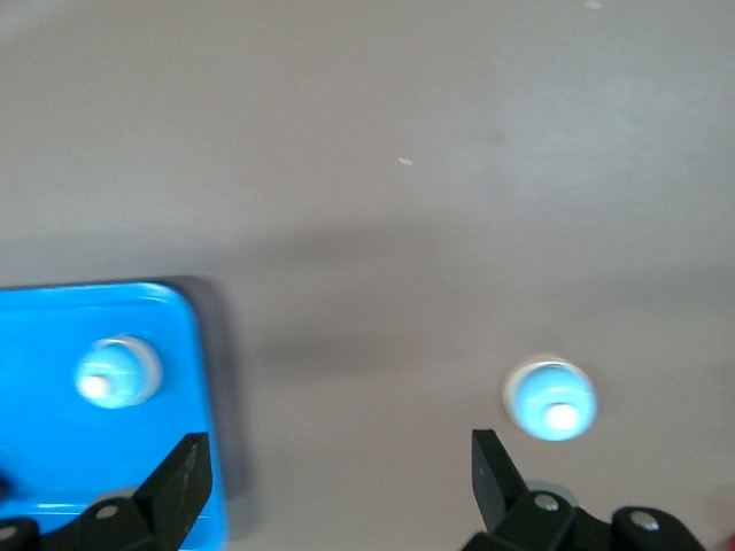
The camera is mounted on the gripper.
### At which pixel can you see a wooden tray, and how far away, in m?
not visible

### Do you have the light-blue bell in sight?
yes

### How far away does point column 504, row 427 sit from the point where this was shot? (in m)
0.374

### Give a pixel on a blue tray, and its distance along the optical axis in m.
column 70, row 310, 0.408 metres

